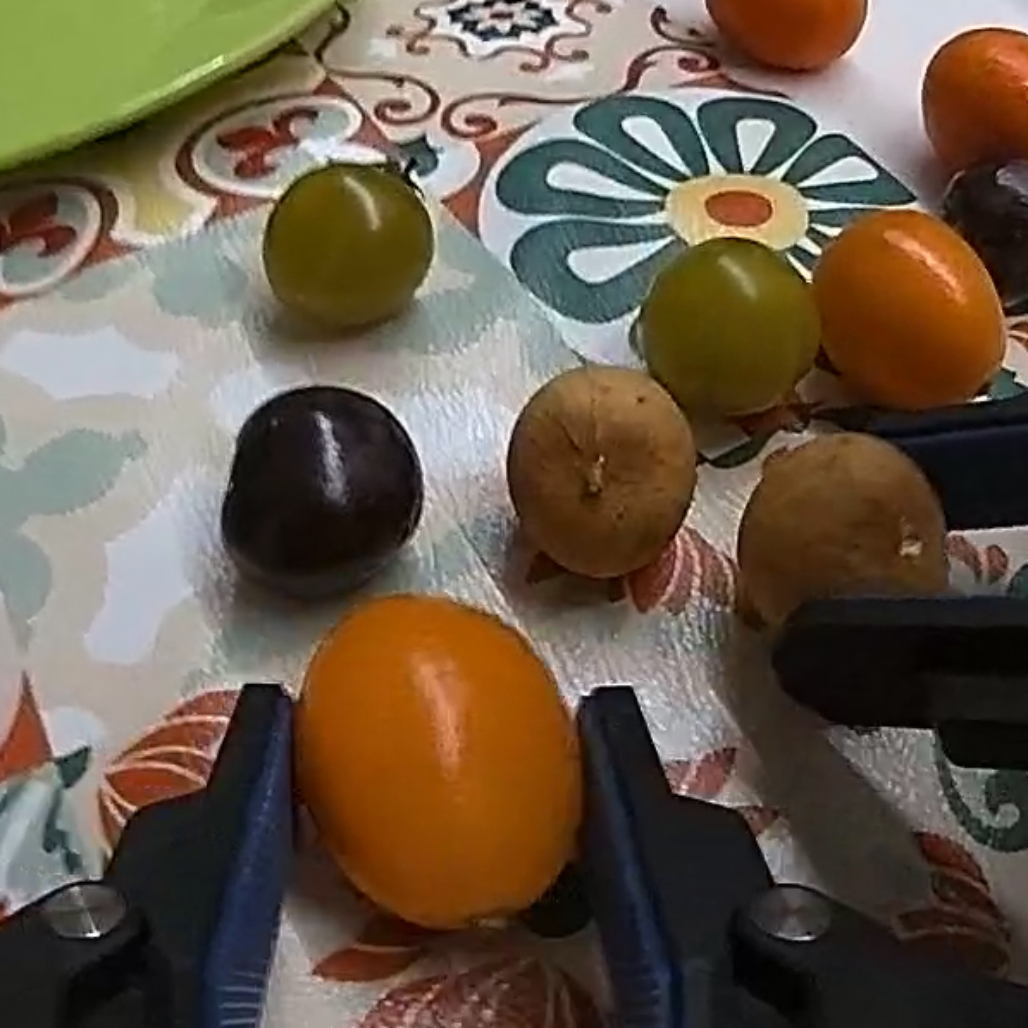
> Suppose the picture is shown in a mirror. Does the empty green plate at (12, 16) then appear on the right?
yes
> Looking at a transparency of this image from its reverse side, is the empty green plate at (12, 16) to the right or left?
right
